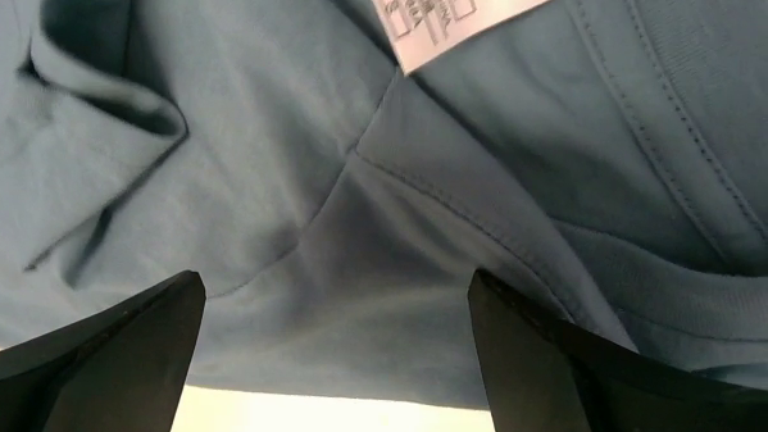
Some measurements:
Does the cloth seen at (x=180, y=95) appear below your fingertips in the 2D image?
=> no
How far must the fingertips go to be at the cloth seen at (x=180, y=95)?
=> 7.8 centimetres
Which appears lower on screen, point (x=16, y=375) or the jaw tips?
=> point (x=16, y=375)
